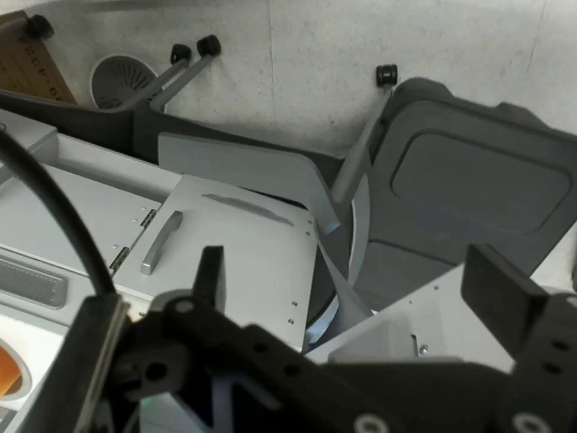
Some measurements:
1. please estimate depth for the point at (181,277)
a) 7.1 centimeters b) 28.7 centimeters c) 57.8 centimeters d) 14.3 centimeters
c)
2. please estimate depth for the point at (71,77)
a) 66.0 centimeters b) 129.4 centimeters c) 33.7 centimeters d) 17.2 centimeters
b)
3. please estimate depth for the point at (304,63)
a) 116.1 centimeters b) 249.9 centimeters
a)
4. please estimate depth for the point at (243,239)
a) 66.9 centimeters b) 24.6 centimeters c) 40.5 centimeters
a)
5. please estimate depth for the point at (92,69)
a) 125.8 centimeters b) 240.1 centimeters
a)
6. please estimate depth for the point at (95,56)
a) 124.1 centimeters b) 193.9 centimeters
a)
